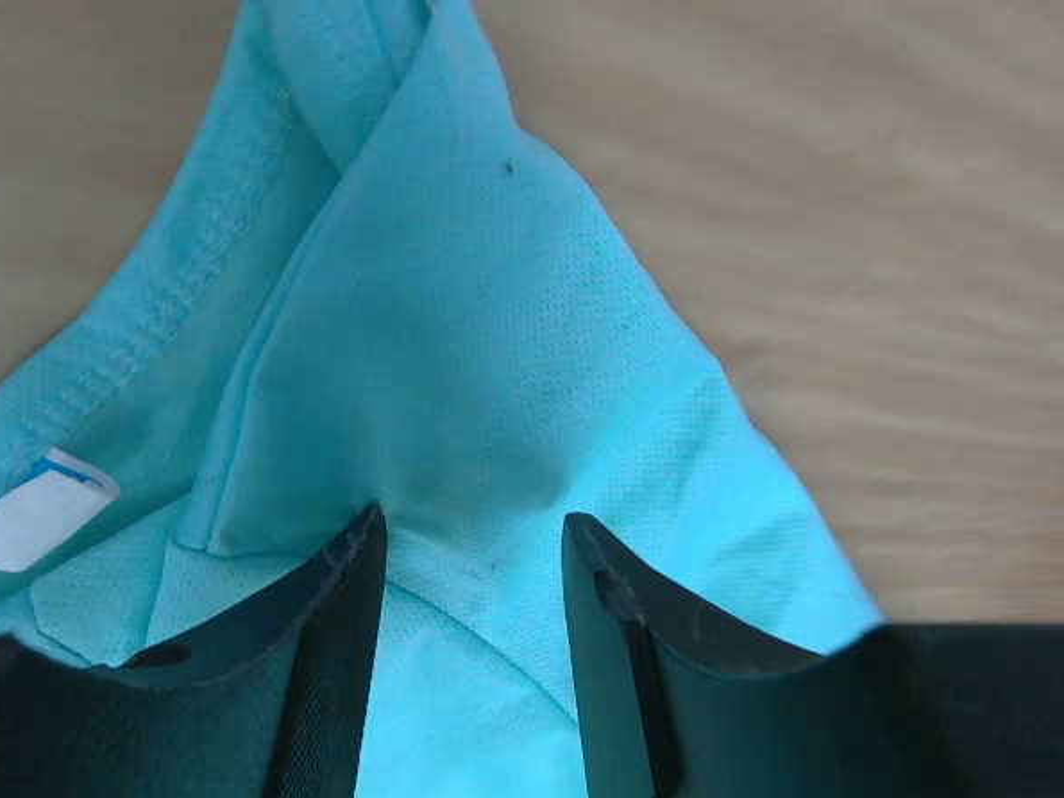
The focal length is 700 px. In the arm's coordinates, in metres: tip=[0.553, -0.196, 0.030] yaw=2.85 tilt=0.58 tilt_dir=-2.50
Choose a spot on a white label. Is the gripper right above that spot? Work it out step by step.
White label: at (13, 532)
Where the gripper would land: (474, 515)
Error right in the picture ≈ -0.084 m
Error up in the picture ≈ 0.011 m (measured in the arm's xy plane; from this camera angle, the point appears below the landing spot)
Picture right, in the arm's axes = (cos(yaw), sin(yaw)) = (cos(2.85), sin(2.85)) = (-0.958, 0.287)
Picture up, in the arm's axes = (-sin(yaw), cos(yaw)) = (-0.287, -0.958)
Move = error right × picture right + error up × picture up = -0.084 × (-0.958, 0.287) + 0.011 × (-0.287, -0.958) = (0.077, -0.035) m
New position = tip + move = (0.553, -0.196) + (0.077, -0.035) = (0.630, -0.231) m
Length of the move = √(0.077² + (-0.035)²) = 0.085 m
Lined up (within 0.02 m)? 0.085 ≥ 0.02, so no
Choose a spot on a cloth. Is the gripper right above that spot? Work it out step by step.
Cloth: at (374, 299)
Where the gripper would land: (474, 515)
Error right in the picture ≈ -0.018 m
Error up in the picture ≈ 0.048 m
Picture right, in the arm's axes = (cos(yaw), sin(yaw)) = (cos(2.85), sin(2.85)) = (-0.958, 0.287)
Picture up, in the arm's axes = (-sin(yaw), cos(yaw)) = (-0.287, -0.958)
Move = error right × picture right + error up × picture up = -0.018 × (-0.958, 0.287) + 0.048 × (-0.287, -0.958) = (0.003, -0.051) m
New position = tip + move = (0.553, -0.196) + (0.003, -0.051) = (0.556, -0.247) m
Length of the move = √(0.003² + (-0.051)²) = 0.051 m
Lined up (within 0.02 m)? 0.051 ≥ 0.02, so no
